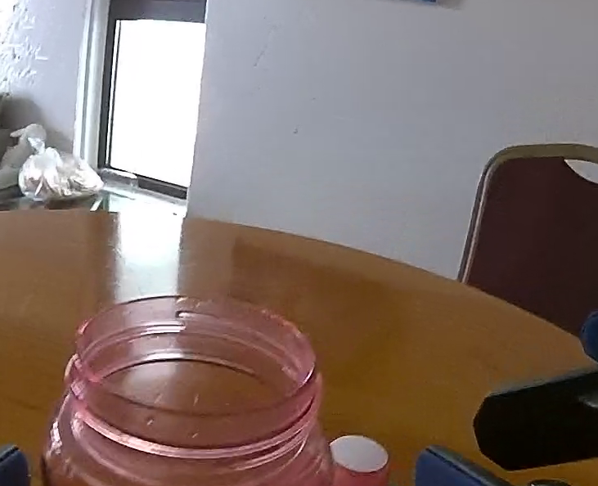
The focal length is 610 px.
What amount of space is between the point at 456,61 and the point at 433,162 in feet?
0.769

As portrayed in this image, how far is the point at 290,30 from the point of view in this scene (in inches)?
56.37

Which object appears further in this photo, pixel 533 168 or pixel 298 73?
pixel 298 73

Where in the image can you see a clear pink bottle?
[187, 468]

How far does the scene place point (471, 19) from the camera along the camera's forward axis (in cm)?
123.2

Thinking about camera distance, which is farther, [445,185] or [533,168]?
[445,185]

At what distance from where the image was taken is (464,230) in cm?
135.0

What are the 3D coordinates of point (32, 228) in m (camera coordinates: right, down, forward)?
(-0.285, -0.019, 0.611)

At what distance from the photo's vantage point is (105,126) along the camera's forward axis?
1875 mm

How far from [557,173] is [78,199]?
4.399 ft

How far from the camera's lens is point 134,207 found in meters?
1.753

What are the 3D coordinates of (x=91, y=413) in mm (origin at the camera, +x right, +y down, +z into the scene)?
(-40, 33, 110)

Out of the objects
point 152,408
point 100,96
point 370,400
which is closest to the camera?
point 152,408

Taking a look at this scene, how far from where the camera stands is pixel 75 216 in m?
0.670

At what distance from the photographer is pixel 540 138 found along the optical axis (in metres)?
1.227

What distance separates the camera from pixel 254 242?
674 mm

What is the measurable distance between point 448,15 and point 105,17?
1082mm

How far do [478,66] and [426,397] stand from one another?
40.15 inches
